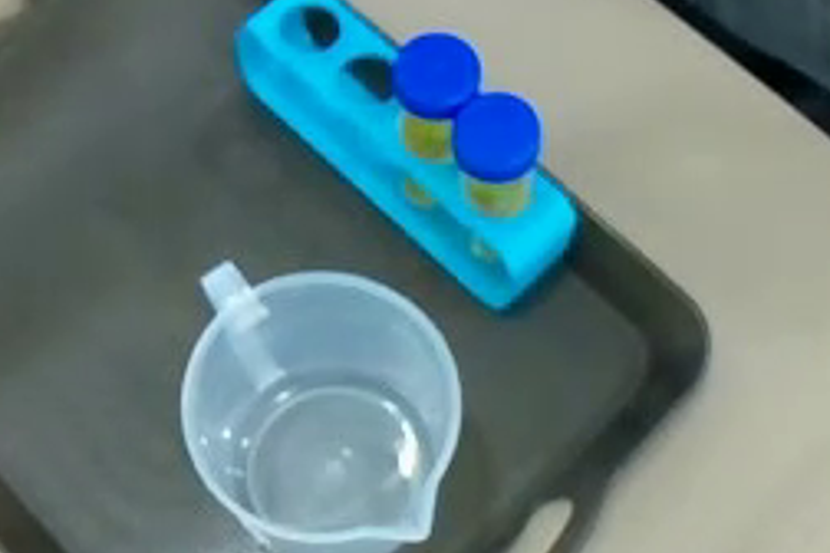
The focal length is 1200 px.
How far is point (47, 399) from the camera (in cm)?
51.8
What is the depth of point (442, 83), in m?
0.448
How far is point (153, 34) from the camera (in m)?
0.587
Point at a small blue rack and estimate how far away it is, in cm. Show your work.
Location: (314, 60)
Edge pixels: (262, 9), (548, 269)
Span in the image = sqrt((548 - 262)**2 + (269 - 9)**2) = 387 px
Actual span ~ 17.3 cm
Depth = focal length * actual span / span in the image = 1200 * 17.3 / 387 = 53.6 cm
